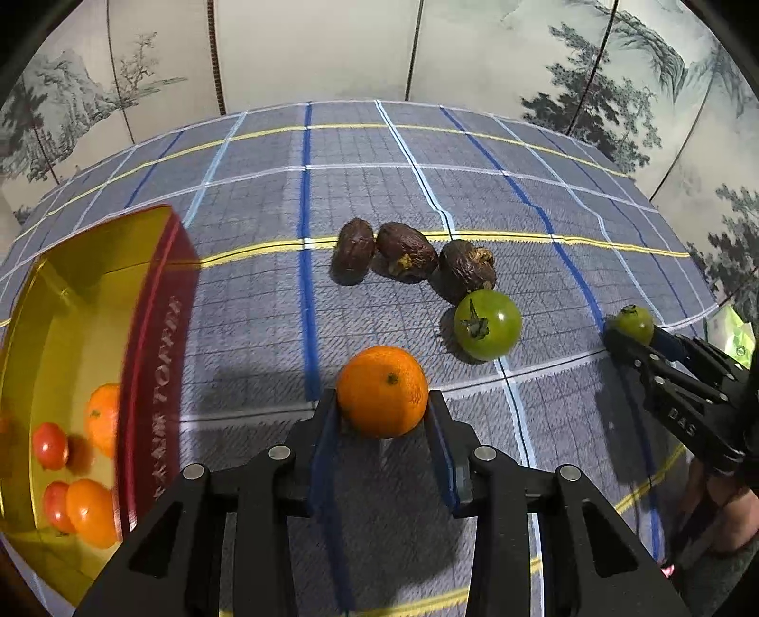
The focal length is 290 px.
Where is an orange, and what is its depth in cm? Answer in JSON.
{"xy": [383, 388], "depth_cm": 10.4}
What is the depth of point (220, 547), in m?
0.051
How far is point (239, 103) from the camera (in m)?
0.531
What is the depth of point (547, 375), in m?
0.153
